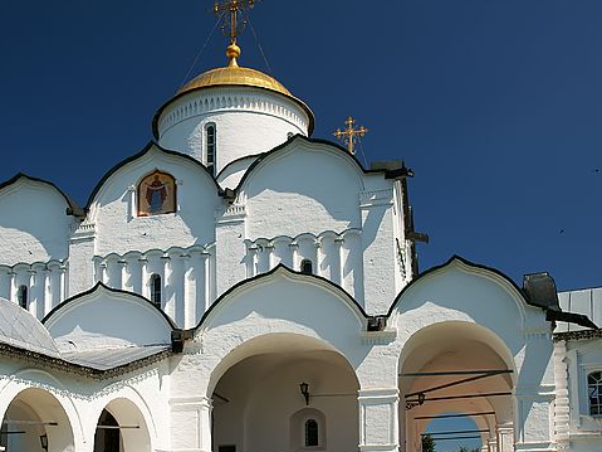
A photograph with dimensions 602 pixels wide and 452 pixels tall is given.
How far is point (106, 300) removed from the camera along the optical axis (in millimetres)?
16717

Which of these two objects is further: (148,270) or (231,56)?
(231,56)

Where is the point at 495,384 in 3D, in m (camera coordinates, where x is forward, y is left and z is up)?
(20.56, -4.27, -3.48)

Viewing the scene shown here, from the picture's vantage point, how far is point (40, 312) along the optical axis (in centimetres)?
1844

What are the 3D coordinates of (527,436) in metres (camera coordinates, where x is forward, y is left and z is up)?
(14.26, -3.44, -3.20)

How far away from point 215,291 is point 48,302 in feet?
11.8

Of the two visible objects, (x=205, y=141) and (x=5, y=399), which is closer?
(x=5, y=399)

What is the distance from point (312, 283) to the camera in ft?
50.9

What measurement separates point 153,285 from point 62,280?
6.56ft

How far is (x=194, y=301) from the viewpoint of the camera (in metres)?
17.8

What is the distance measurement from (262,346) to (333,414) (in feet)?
8.96

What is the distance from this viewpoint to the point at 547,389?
1431 cm

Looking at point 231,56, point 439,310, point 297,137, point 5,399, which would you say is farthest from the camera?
point 231,56

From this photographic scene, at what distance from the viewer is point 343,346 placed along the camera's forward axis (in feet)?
49.8

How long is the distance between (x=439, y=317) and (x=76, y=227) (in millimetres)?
7844

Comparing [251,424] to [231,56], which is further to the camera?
[231,56]

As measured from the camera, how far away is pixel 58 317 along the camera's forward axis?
1689 centimetres

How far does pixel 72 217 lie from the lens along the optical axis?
61.5 ft

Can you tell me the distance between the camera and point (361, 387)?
1496 centimetres

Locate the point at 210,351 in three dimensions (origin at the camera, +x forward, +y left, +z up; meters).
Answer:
(15.69, 1.54, -2.14)

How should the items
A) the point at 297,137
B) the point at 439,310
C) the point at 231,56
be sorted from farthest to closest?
the point at 231,56
the point at 297,137
the point at 439,310

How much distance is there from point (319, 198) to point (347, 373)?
348cm

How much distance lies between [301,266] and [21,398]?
6.28m
